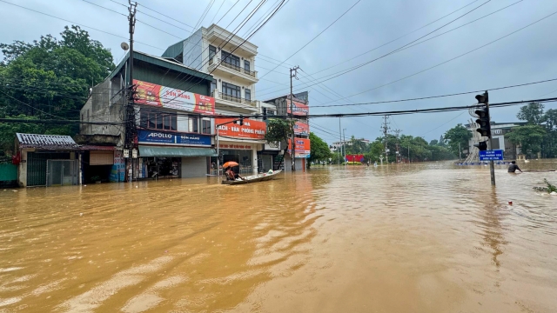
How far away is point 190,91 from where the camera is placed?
2292 centimetres

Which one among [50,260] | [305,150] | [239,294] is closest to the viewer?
[239,294]

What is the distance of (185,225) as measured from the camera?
5797mm

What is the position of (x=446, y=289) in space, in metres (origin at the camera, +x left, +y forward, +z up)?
(-1.86, 2.74, -1.48)

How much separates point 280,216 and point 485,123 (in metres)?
10.7

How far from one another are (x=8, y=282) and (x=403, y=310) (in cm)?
469

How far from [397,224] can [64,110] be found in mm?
30312

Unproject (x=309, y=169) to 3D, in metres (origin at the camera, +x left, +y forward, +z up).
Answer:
(-5.26, 41.91, -2.15)

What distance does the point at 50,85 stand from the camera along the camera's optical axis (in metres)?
21.5

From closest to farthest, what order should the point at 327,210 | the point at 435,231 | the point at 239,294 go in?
the point at 239,294
the point at 435,231
the point at 327,210

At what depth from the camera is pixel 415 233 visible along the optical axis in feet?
15.9

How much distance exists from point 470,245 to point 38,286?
624 centimetres

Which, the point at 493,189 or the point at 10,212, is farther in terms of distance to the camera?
the point at 493,189

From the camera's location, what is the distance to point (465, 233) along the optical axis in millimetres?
4805

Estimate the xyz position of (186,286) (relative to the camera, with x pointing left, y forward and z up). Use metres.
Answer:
(1.09, 2.92, -1.54)

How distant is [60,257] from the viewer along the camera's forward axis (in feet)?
12.8

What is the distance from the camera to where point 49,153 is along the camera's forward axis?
16734 millimetres

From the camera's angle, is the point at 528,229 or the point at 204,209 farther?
the point at 204,209

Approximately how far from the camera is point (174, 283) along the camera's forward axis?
3008mm

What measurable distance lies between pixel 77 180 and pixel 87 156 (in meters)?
1.91

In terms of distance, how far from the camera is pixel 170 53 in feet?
97.5

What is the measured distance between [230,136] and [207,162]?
140 inches
